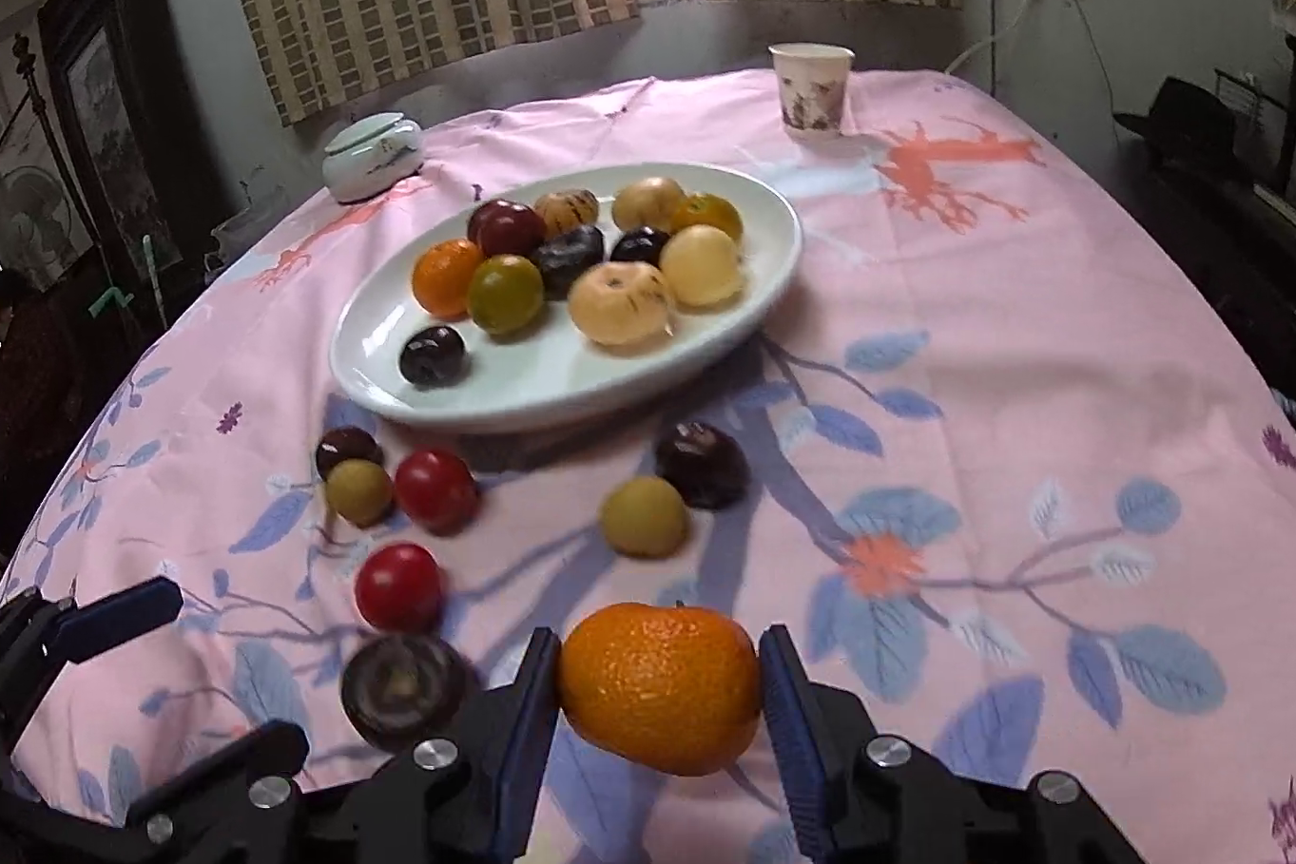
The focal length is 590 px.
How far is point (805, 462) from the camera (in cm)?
20.9
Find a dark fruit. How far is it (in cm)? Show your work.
Location: (701, 459)
Opposite edges: (670, 433), (739, 499)
Span in the image = sqrt((739 - 670)**2 + (499 - 433)**2) = 95 px
Real span ~ 3.3 cm
Depth = focal length * real span / span in the image = 590 * 3.3 / 95 = 20.5 cm
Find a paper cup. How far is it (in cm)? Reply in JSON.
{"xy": [812, 72], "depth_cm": 38.2}
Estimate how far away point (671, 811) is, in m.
0.14
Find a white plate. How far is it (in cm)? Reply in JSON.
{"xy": [537, 398], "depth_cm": 20.2}
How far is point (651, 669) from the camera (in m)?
0.10
